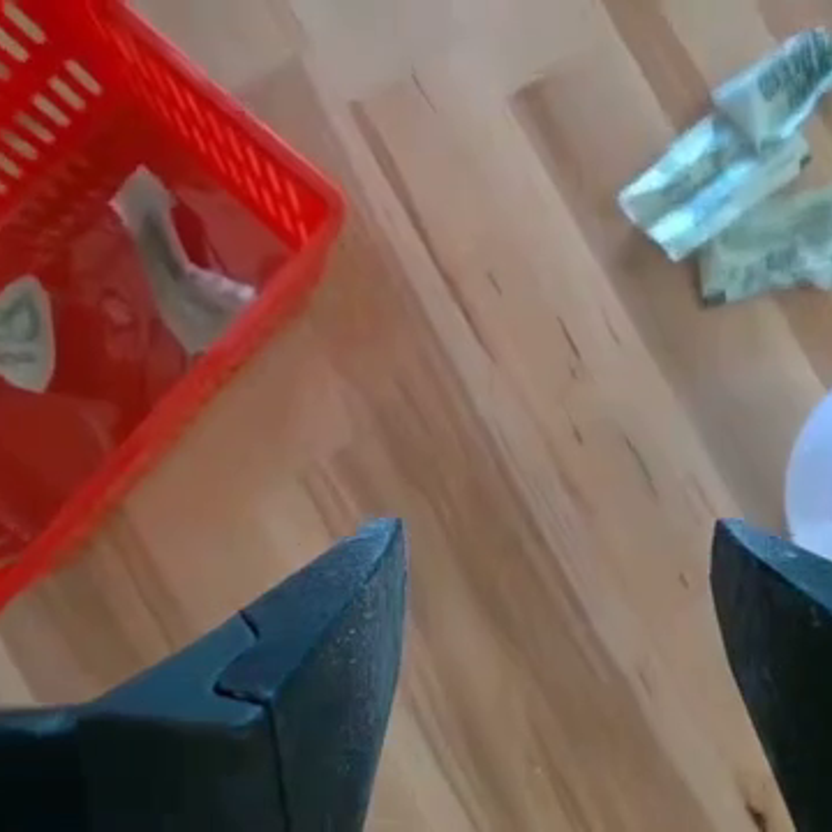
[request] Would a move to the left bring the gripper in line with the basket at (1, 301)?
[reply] yes
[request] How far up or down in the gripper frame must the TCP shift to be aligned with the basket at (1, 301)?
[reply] 0.4 inches up
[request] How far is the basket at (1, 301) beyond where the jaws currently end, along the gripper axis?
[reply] 4.8 inches
